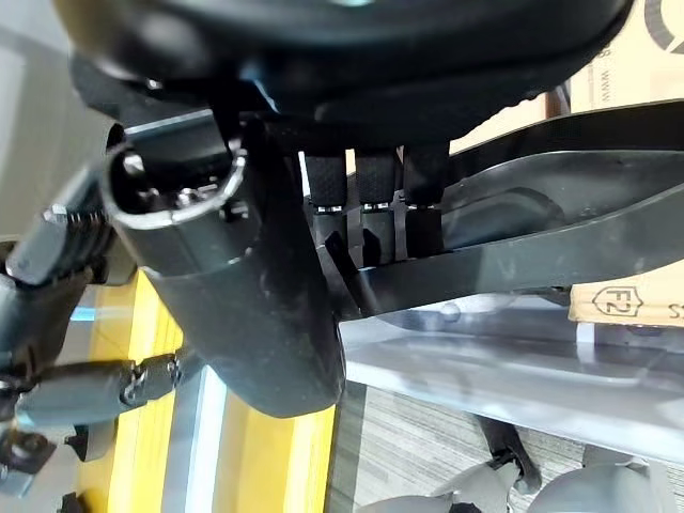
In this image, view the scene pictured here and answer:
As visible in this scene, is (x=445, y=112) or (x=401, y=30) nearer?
(x=401, y=30)

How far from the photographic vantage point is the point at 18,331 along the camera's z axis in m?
0.194

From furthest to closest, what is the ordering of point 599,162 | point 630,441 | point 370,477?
point 370,477 → point 630,441 → point 599,162

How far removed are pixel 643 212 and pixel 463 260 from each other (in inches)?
1.94

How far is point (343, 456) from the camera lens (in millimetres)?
938

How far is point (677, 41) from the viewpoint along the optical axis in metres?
0.241

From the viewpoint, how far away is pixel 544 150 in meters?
0.158

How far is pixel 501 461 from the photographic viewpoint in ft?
1.993

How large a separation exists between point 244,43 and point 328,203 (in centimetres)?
8.0

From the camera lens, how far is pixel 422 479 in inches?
30.27

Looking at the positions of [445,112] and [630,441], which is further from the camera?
[630,441]

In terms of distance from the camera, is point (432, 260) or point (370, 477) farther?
point (370, 477)

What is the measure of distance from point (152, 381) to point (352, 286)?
7.09 inches

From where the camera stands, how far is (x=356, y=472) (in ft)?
2.952

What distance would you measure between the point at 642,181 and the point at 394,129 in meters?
0.110

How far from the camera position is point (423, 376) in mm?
298

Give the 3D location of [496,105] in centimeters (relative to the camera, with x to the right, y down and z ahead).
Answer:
(2.9, -3.0, 6.2)

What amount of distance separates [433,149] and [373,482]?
979mm

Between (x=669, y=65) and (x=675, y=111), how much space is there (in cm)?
18.7

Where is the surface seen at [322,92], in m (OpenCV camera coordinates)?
(-0.003, -0.029, 0.055)

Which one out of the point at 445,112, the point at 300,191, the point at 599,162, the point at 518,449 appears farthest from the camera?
the point at 518,449

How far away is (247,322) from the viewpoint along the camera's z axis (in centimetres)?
6.9

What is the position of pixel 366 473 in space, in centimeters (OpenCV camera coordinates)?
(6.6, 57.5, 87.7)
